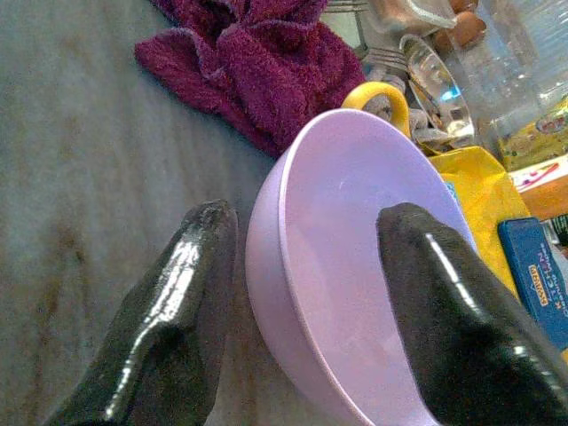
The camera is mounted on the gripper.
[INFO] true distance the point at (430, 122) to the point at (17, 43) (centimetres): 28.2
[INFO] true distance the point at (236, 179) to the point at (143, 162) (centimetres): 4.4
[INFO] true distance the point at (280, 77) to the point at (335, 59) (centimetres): 6.0
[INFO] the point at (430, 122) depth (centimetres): 30.5
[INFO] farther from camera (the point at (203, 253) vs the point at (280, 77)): point at (280, 77)
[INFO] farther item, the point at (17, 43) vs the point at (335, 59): point at (335, 59)
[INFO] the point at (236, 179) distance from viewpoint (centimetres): 17.3
